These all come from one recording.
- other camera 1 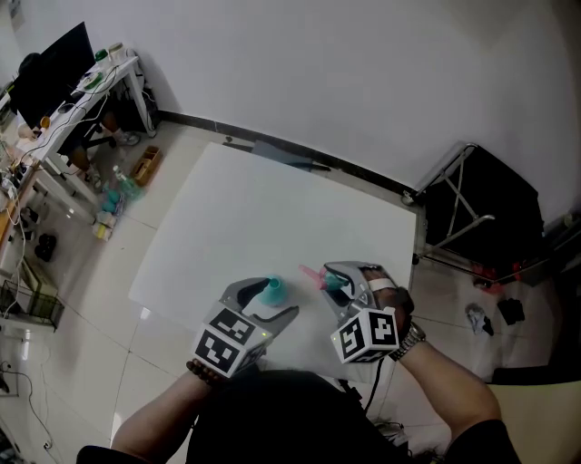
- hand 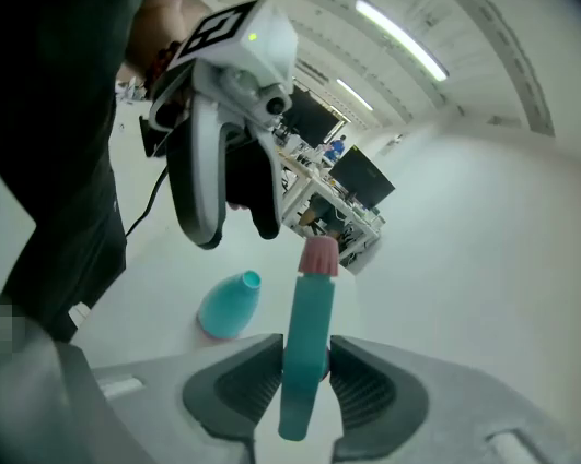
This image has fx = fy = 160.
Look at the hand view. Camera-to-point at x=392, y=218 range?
1.58 m
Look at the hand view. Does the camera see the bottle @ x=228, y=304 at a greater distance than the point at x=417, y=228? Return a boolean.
false
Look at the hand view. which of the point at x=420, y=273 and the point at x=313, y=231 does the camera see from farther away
the point at x=313, y=231
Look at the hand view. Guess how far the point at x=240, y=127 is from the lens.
0.12 m
